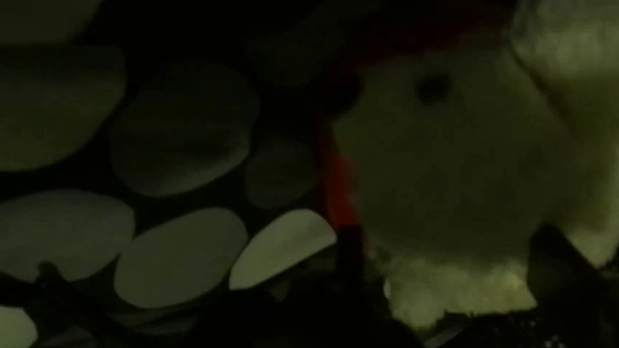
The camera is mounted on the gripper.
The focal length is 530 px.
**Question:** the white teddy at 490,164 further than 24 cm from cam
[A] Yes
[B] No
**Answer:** B

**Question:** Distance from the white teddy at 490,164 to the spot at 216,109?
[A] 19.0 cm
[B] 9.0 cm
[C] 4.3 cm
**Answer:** B

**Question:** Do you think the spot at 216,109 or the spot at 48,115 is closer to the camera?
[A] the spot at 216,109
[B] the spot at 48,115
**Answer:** B

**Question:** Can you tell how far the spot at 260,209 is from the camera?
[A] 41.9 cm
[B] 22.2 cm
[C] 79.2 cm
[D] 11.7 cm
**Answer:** B

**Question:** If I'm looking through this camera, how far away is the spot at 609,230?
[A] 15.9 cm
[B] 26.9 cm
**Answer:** A

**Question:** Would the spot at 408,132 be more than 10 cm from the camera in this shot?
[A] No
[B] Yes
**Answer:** B

